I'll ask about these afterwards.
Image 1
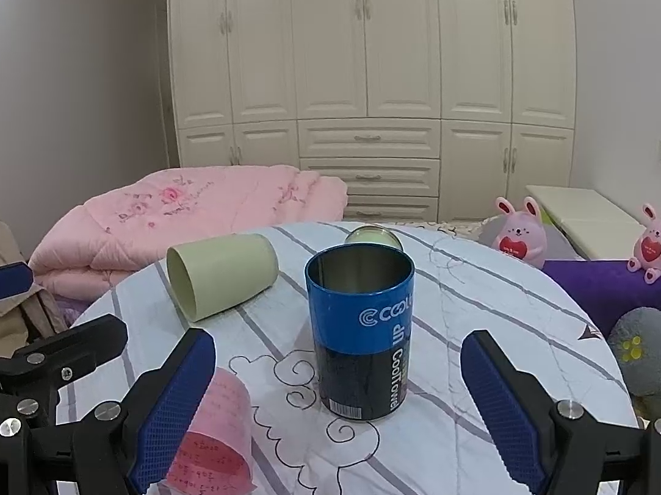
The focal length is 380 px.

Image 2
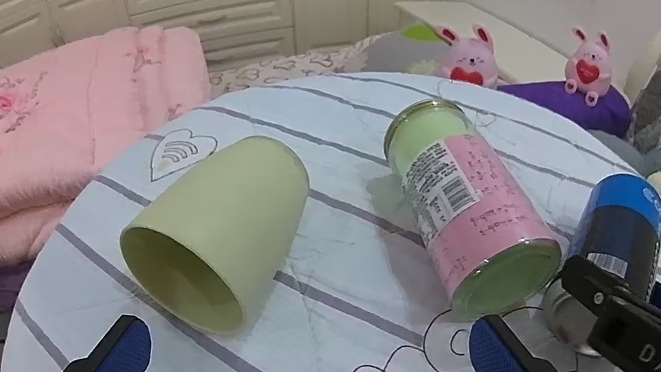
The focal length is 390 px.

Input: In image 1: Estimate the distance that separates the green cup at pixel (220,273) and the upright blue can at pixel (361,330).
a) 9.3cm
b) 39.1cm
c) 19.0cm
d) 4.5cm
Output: c)
